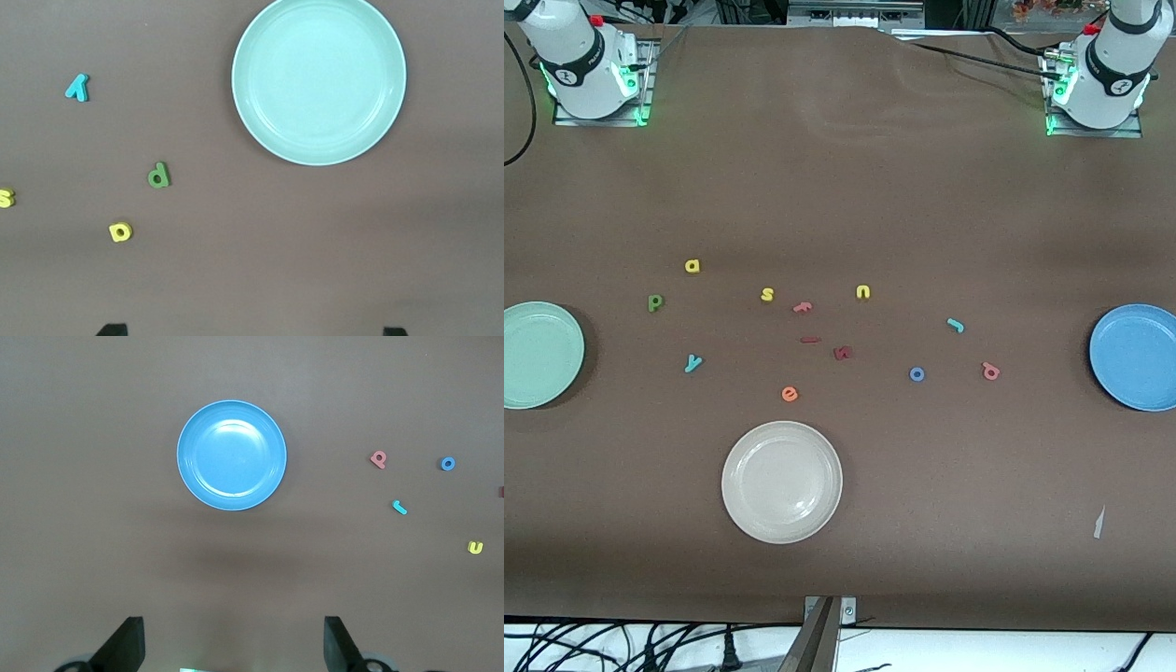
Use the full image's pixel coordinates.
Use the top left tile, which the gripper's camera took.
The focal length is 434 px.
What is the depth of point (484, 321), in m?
0.62
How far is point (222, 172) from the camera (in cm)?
55.5
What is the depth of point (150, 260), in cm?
59.3
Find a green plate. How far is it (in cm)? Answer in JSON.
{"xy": [318, 76], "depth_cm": 51.3}
